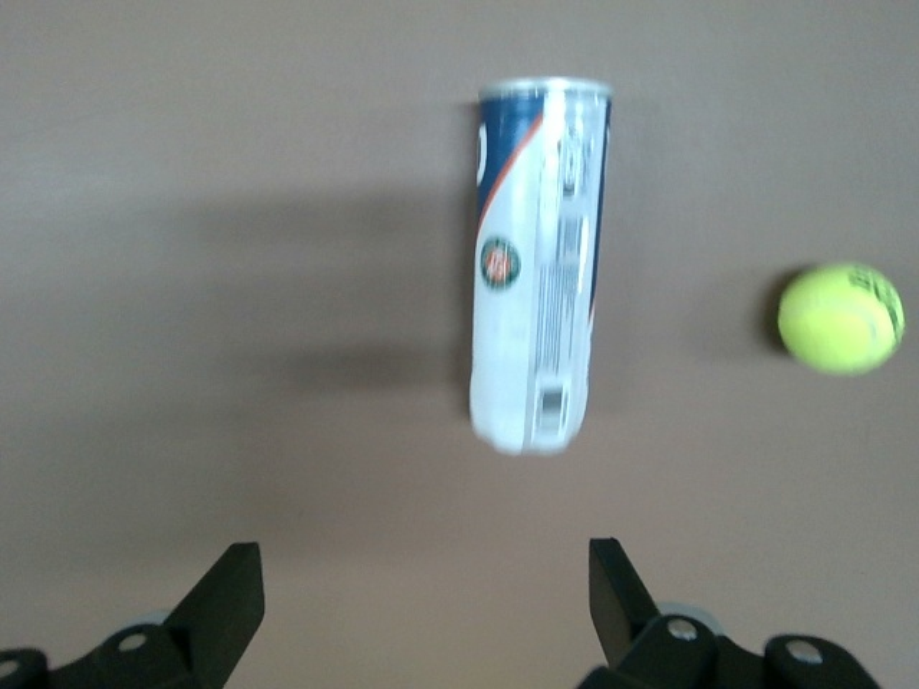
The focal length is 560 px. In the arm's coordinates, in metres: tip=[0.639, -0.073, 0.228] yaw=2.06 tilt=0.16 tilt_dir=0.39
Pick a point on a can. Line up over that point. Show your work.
Can: at (543, 128)
Spot straight below the gripper: (448, 343)
Error right in the picture ≈ 0.053 m
Error up in the picture ≈ 0.133 m
Picture right, in the arm's axes = (cos(yaw), sin(yaw)) = (cos(2.06), sin(2.06)) = (-0.470, 0.883)
Picture up, in the arm's axes = (-sin(yaw), cos(yaw)) = (-0.883, -0.470)
Move = error right × picture right + error up × picture up = 0.053 × (-0.470, 0.883) + 0.133 × (-0.883, -0.470) = (-0.142, -0.016) m
New position = tip + move = (0.639, -0.073) + (-0.142, -0.016) = (0.497, -0.089) m
Distance to move = √((-0.142)² + (-0.016)²) = 0.143 m
Lined up already (within 0.02 m)? 0.143 ≥ 0.02, so no
